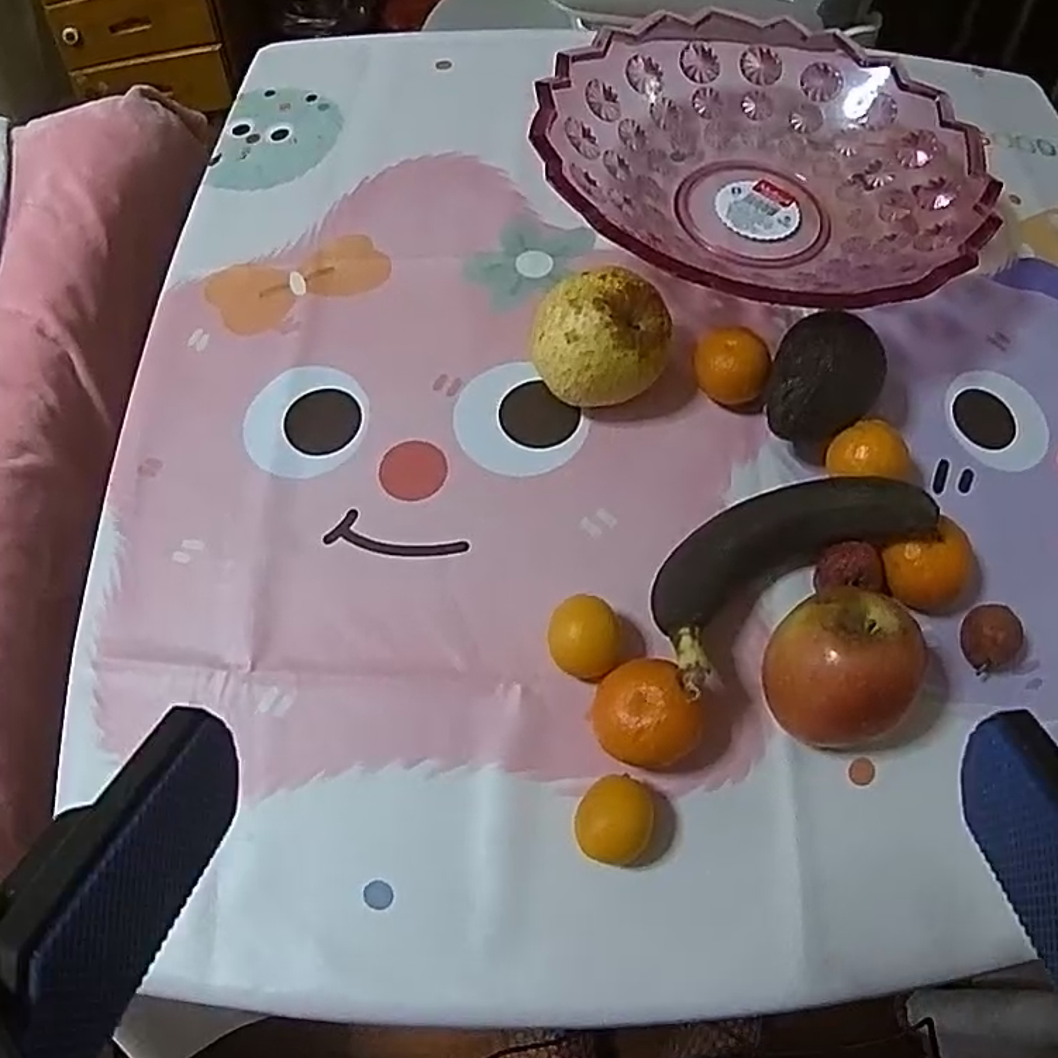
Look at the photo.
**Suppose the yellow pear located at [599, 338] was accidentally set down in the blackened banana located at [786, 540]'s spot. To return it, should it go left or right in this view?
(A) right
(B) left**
B

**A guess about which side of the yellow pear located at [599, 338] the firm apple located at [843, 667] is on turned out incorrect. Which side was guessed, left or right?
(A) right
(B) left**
B

